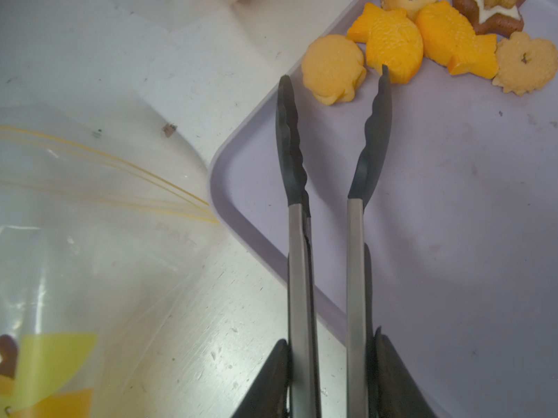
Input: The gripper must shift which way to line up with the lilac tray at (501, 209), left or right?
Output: Relative to my fingers, the lilac tray at (501, 209) is on my right.
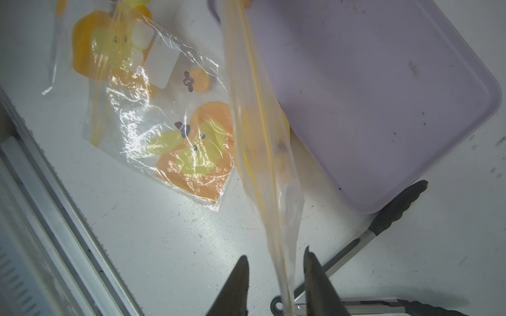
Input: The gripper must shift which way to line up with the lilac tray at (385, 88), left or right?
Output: Relative to my fingers, the lilac tray at (385, 88) is on my right.
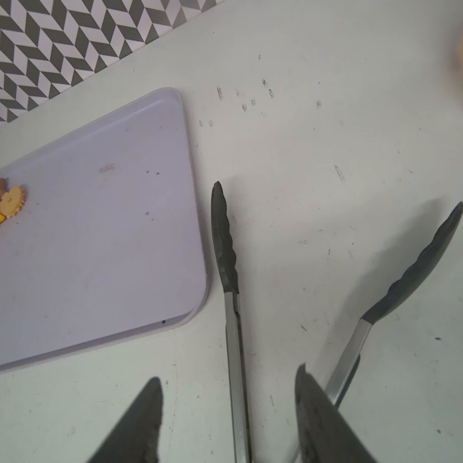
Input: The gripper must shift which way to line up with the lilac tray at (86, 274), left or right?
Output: Relative to my fingers, the lilac tray at (86, 274) is on my left.
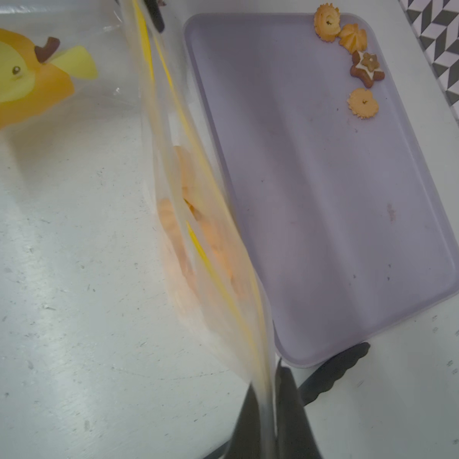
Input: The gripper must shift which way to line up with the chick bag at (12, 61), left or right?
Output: Relative to my fingers, the chick bag at (12, 61) is on my left.
